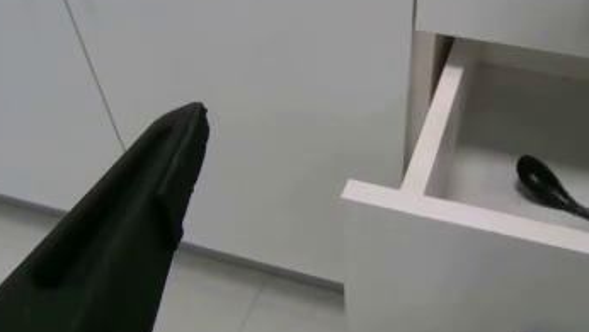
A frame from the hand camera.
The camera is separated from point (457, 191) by 563 mm.
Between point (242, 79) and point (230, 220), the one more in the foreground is point (242, 79).
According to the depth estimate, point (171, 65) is 617 mm from the camera.
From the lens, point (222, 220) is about 760 mm away.
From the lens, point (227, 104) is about 624 mm away.
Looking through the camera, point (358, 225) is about 348 mm away.
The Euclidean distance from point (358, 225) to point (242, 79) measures 290 mm.
